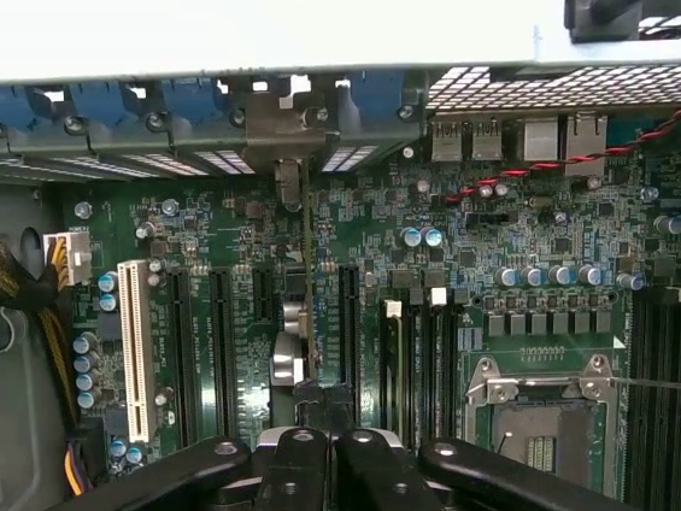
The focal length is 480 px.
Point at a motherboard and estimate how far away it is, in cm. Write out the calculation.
Pixel: (470, 317)
Endpoints: (73, 344), (632, 317)
Size in pixels = sqrt((632 - 73)^2 + (344 - 317)^2) = 560 px
Actual size ≈ 27.2 cm
Distance = focal length * actual size / size in pixels = 480 * 27.2 / 560 = 23.3 cm
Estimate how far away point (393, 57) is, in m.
0.075
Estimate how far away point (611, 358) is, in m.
0.233
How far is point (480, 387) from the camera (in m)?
0.233
